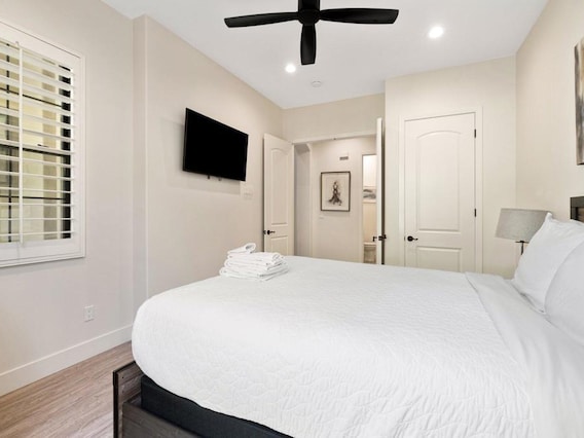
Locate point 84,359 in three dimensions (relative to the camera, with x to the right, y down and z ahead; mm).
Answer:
(-1601, 1083, 2187)

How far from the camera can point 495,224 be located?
3205 mm

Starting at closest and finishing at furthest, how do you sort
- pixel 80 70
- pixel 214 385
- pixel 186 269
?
pixel 214 385, pixel 80 70, pixel 186 269

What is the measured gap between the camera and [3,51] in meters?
1.75

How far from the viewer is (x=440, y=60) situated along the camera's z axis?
3194 mm

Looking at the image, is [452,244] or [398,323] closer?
[398,323]

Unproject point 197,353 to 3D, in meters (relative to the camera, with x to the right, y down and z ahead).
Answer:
(-0.37, 0.52, 1.12)

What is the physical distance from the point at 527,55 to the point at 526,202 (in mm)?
1332

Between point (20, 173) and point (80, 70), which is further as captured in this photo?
point (80, 70)

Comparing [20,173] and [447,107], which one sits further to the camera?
[447,107]

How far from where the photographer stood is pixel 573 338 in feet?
3.14

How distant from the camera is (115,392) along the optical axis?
1.27 meters

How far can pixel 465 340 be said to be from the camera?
3.17ft

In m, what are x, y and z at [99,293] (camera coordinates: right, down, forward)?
(-1.57, 0.61, 2.32)

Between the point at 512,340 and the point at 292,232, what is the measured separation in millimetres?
3900

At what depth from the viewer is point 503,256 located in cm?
318

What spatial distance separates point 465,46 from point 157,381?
371cm

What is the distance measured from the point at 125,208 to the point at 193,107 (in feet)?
4.07

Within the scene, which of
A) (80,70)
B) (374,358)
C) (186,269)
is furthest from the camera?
(186,269)

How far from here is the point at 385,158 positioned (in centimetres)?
365

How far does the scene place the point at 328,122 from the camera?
4.36 meters

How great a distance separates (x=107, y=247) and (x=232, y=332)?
6.08 ft

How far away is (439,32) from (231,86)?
2219mm
